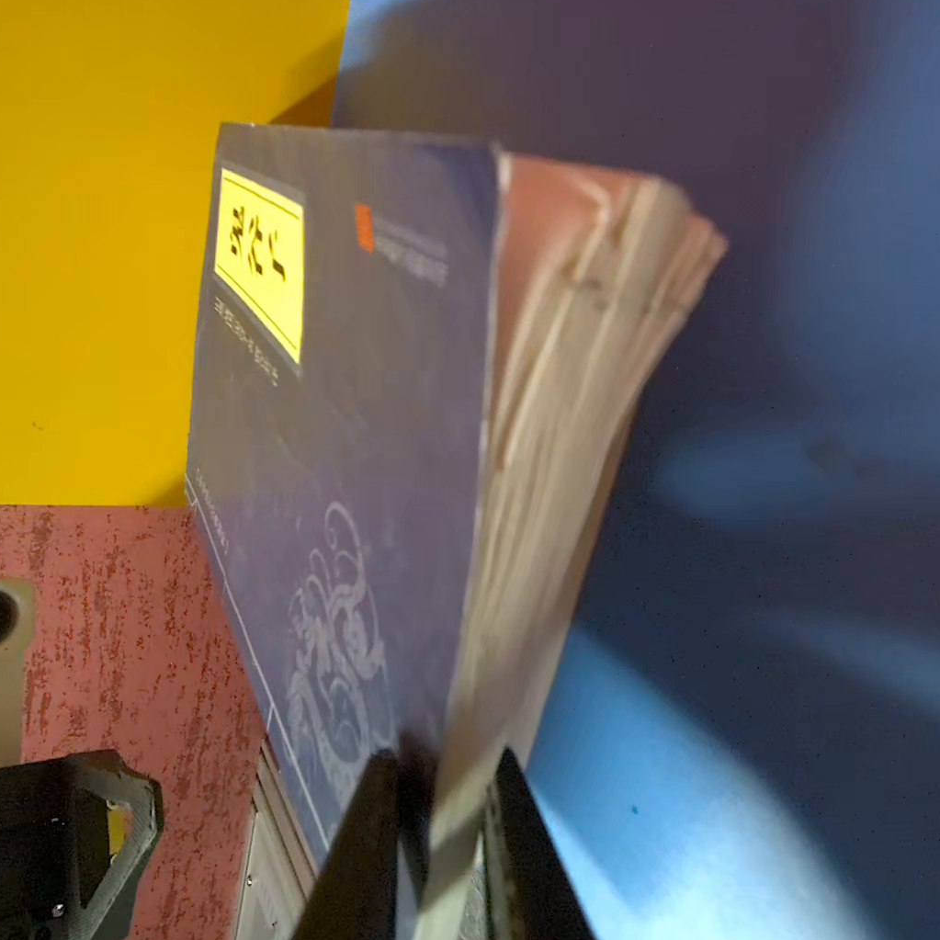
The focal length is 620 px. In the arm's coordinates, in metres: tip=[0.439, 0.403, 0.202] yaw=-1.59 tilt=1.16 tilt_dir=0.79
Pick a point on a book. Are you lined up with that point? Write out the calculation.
Book: at (446, 300)
Where the gripper would land if lowered vertically: (604, 752)
Offset right in the image ≈ 0.026 m (as if seen from straight overhead; perspective puts the point's pixel left of the landing spot)
Offset up in the image ≈ 0.063 m
Image right, in the arm's axes = (cos(yaw), sin(yaw)) = (cos(-1.59), sin(-1.59)) = (-0.019, -1.000)
Image up, in the arm's axes = (-sin(yaw), cos(yaw)) = (1.000, -0.019)
Move = offset right × image right + offset up × image up = 0.026 × (-0.019, -1.000) + 0.063 × (1.000, -0.019) = (0.063, -0.027) m
Goal = tip + move = (0.439, 0.403) + (0.063, -0.027) = (0.502, 0.376) m
Distance to move = √(0.063² + (-0.027)²) = 0.069 m
Lined up (within 0.02 m)? 0.069 ≥ 0.02, so no
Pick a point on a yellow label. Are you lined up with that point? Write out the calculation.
Yellow label: at (255, 215)
Where the gripper would land if lowered vertically: (604, 752)
Offset right in the image ≈ -0.061 m
Offset up in the image ≈ 0.118 m
Image right, in the arm's axes = (cos(yaw), sin(yaw)) = (cos(-1.59), sin(-1.59)) = (-0.019, -1.000)
Image up, in the arm's axes = (-sin(yaw), cos(yaw)) = (1.000, -0.019)
Move = offset right × image right + offset up × image up = -0.061 × (-0.019, -1.000) + 0.118 × (1.000, -0.019) = (0.119, 0.059) m
Goal = tip + move = (0.439, 0.403) + (0.119, 0.059) = (0.558, 0.462) m
Distance to move = √(0.119² + 0.059²) = 0.133 m
Lined up (within 0.02 m)? 0.133 ≥ 0.02, so no
